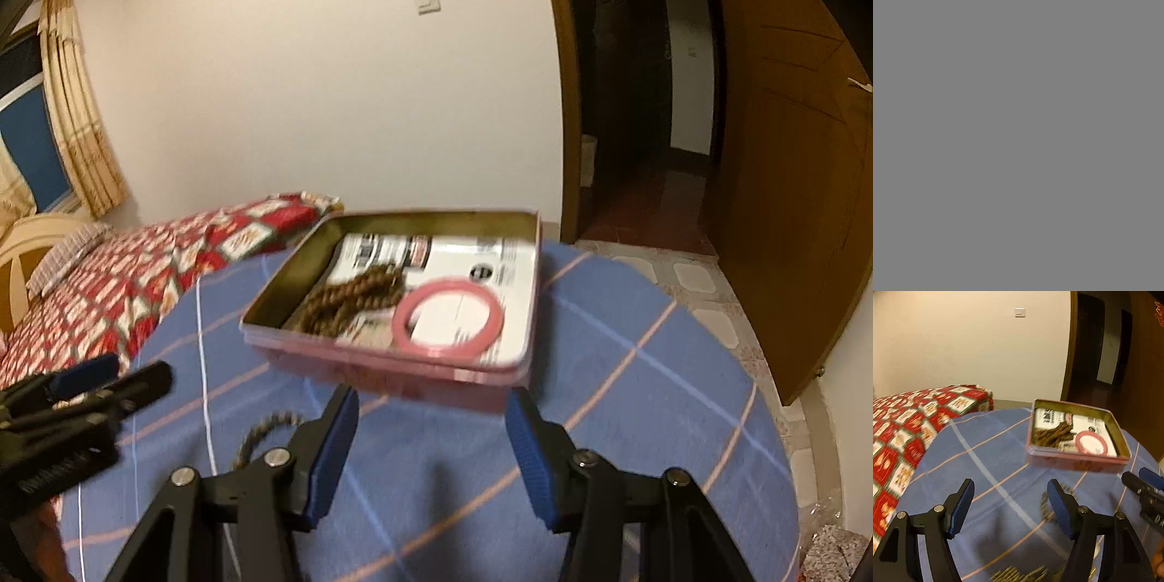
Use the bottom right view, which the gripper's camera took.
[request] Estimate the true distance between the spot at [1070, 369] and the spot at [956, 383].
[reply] 1.19 meters.
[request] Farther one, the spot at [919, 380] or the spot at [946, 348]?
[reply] The spot at [919, 380].
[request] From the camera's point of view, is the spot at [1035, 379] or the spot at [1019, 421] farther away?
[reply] The spot at [1035, 379].
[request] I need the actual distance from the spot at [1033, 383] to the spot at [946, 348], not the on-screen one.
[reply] 0.98 meters.
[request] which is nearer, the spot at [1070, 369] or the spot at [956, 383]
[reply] The spot at [1070, 369].
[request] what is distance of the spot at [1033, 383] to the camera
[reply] 1.29 meters.
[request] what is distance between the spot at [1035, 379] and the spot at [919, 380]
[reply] 1.42 meters.
